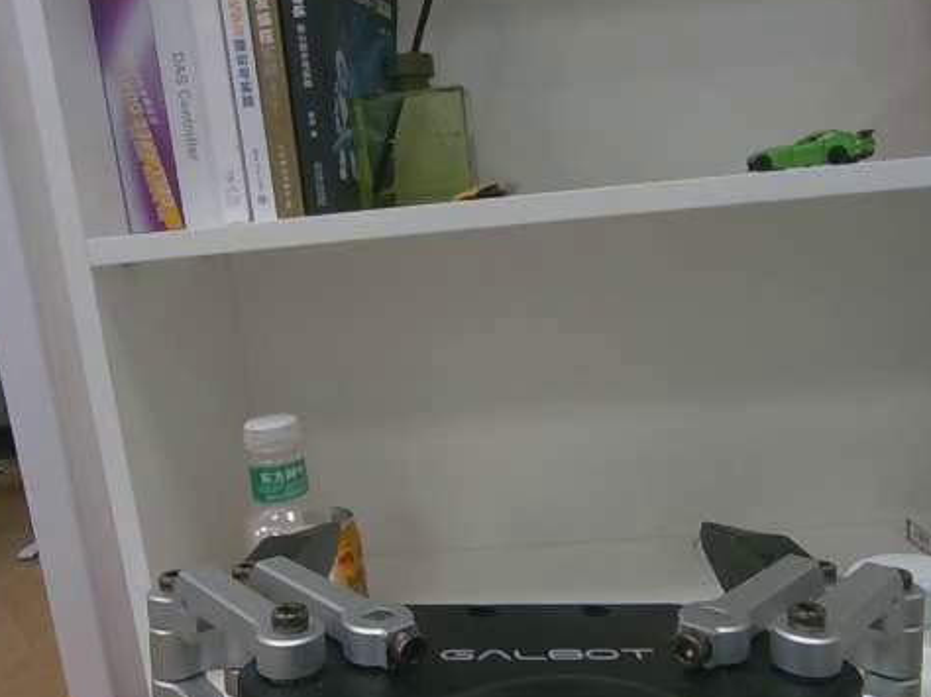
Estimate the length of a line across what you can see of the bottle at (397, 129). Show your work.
Real size ≈ 8.9 cm
Edges: (356, 133), (469, 123)
Size in the image = √((469 - 356)² + (133 - 123)²) = 113 px
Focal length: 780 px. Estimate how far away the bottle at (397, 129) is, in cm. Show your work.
Depth = focal length · real size / size in the image = 780 · 8.9 / 113 = 61.4 cm
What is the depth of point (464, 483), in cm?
78.4
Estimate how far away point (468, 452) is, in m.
0.777
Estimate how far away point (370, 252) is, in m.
0.742
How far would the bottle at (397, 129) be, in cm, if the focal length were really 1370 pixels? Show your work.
Depth = focal length · real size / size in the image = 1370 · 8.9 / 113 = 107.9 cm
